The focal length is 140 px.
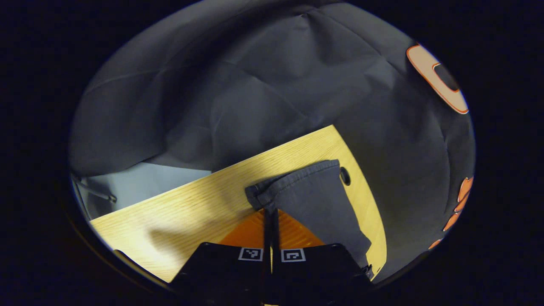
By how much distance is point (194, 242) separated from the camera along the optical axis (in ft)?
0.29
